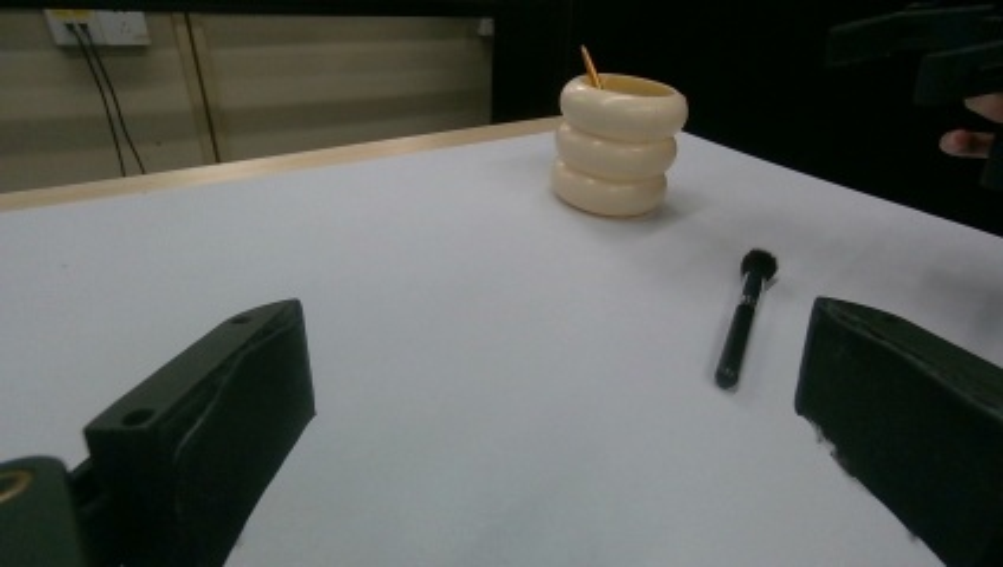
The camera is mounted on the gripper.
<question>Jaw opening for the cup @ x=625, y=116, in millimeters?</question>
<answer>Probably around 98 mm.</answer>
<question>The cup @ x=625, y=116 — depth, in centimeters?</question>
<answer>Looks like 38 cm.</answer>
